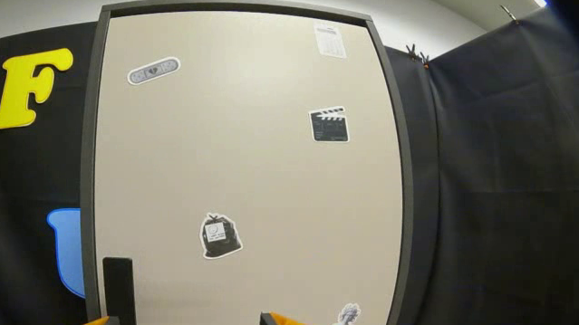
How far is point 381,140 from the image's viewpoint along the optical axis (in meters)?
0.337

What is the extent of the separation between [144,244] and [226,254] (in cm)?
8.5

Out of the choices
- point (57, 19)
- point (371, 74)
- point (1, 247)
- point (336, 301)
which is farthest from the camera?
point (57, 19)

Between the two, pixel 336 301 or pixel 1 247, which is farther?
pixel 1 247

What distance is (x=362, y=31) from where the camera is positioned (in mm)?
367

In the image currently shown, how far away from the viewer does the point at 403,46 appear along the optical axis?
111.8cm

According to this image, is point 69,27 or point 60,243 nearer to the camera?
point 60,243

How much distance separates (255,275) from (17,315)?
0.759 metres

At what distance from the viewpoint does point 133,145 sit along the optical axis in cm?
28.0

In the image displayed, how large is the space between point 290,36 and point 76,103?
638 mm

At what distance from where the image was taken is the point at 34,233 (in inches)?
20.55

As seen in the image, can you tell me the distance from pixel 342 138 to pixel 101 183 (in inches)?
10.48

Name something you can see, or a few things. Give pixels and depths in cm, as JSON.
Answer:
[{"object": "dark upright handle", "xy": [120, 310], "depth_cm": 24.1}, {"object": "shoe cabinet door", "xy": [248, 158], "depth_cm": 30.2}]

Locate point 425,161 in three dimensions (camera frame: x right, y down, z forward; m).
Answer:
(0.500, -0.019, 0.997)

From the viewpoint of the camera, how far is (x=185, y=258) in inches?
10.61

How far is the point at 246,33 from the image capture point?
13.04 inches

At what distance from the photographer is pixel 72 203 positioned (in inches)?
22.76

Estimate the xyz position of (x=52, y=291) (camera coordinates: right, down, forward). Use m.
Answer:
(-0.576, 0.375, 0.499)
